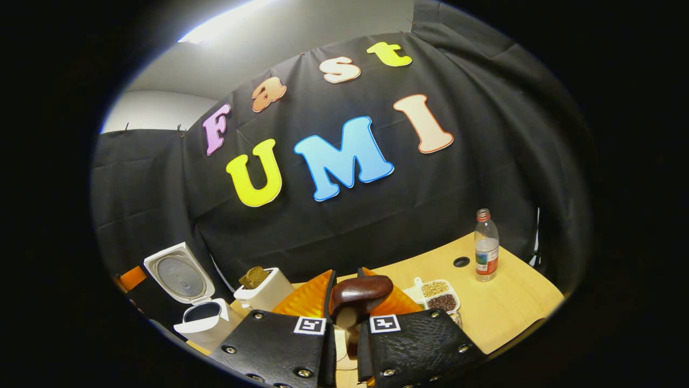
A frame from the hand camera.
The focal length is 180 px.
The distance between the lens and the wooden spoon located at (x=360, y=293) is 0.074 meters.
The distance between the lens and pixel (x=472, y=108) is 0.522 meters.
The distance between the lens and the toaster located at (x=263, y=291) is 0.404 meters.
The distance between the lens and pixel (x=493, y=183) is 0.545 meters.
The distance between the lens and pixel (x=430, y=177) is 0.616 meters.
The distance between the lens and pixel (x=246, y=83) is 0.720 meters.
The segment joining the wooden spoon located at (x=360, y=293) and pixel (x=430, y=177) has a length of 0.648 meters.
